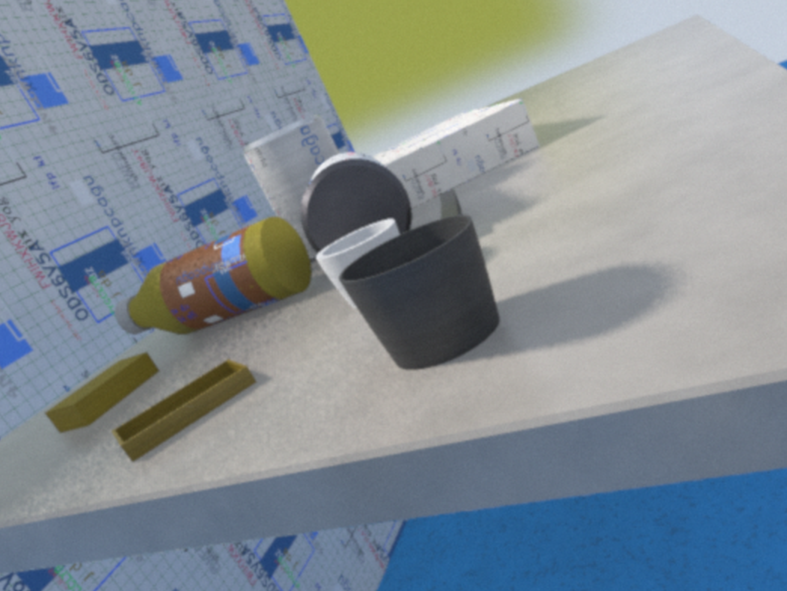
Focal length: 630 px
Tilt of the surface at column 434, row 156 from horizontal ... 90°
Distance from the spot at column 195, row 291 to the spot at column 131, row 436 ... 160mm
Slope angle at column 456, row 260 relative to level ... 85°
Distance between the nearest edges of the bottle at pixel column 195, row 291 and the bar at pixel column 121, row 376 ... 45mm
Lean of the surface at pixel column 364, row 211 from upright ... 0°
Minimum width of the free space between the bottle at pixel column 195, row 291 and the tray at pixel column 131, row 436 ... 106mm
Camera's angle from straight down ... 75°
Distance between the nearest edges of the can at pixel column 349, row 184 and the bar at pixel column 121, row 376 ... 132mm
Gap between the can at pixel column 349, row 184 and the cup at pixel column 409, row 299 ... 151mm
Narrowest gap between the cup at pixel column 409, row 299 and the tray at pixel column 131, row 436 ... 86mm
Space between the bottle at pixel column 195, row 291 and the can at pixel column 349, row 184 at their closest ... 11mm
